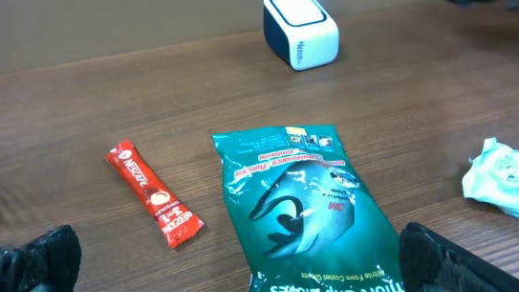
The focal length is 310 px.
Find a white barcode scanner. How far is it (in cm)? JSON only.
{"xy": [300, 27], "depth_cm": 46.7}
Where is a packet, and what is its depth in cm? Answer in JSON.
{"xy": [317, 235], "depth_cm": 24.2}
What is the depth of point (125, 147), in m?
0.35
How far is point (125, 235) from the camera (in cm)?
27.8
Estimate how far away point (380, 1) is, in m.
0.68
